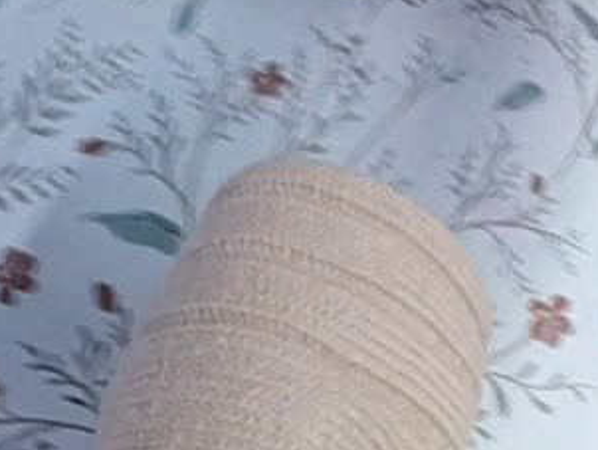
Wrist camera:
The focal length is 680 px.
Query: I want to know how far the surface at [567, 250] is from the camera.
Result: 8.6 inches
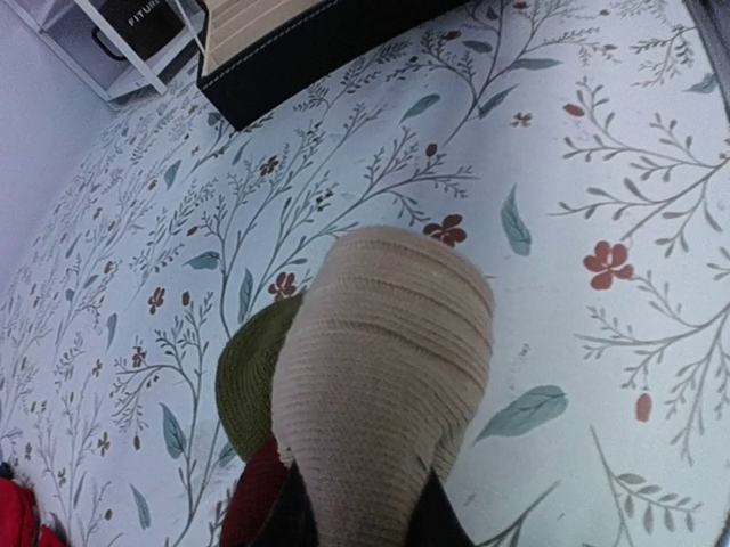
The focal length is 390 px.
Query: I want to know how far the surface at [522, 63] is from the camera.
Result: 6.9 inches
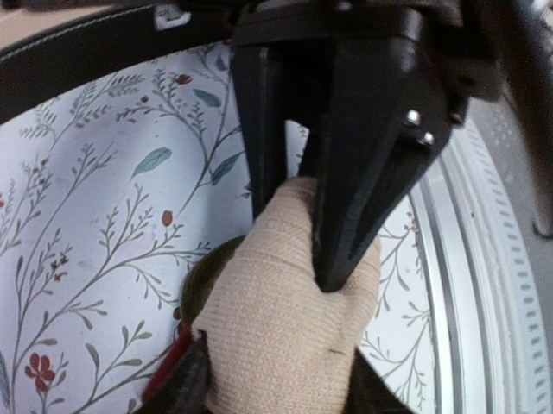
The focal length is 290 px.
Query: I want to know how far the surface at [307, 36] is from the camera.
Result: 2.9 inches
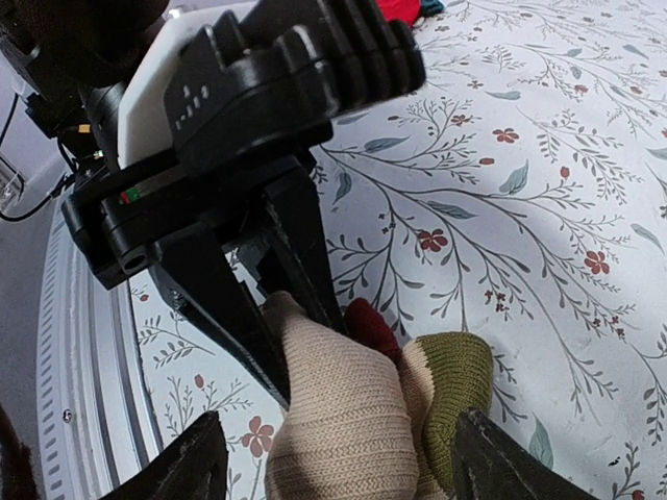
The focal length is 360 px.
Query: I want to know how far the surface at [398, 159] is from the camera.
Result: 8.7 inches
